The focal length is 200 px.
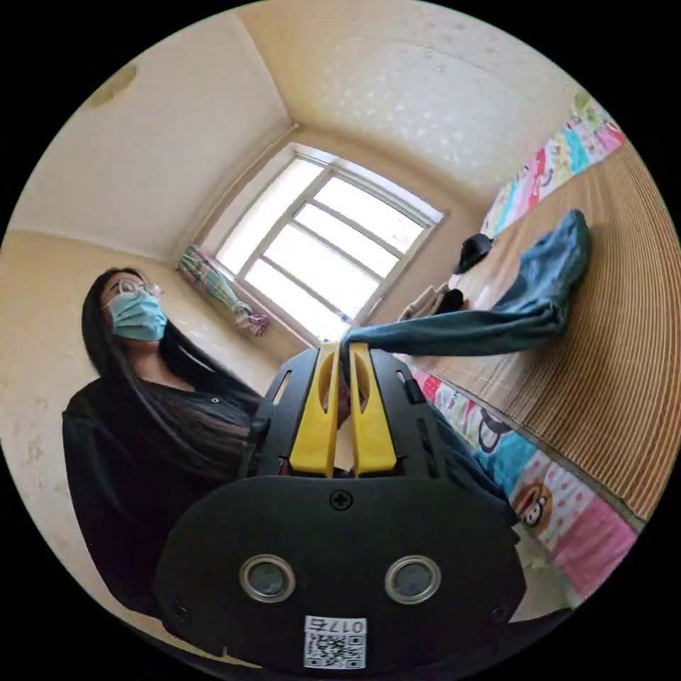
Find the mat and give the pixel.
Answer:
[610, 355]

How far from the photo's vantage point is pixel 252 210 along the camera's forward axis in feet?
6.336

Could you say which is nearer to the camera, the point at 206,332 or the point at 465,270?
the point at 465,270

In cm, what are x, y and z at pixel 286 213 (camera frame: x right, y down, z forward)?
(-60.1, -144.4, 183.2)

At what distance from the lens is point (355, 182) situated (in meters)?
1.688

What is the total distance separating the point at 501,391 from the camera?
0.961ft

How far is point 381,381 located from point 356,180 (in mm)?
2367

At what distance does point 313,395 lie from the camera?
0.083 metres

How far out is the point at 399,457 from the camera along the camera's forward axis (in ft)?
0.197

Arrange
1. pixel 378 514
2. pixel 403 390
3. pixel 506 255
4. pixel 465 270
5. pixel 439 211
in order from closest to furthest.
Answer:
1. pixel 378 514
2. pixel 403 390
3. pixel 506 255
4. pixel 465 270
5. pixel 439 211

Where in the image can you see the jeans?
[496,323]

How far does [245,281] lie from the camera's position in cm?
195.6

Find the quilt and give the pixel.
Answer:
(553, 496)

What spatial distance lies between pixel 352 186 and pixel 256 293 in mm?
1537

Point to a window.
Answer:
(326, 241)

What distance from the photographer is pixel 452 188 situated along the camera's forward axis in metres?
1.305

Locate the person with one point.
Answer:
[142,425]

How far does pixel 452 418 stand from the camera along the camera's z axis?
414mm

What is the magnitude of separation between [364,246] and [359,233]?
15.7 cm

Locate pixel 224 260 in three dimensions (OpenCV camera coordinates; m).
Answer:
(-1.423, -1.043, 2.030)

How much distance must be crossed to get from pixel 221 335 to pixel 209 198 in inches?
67.67
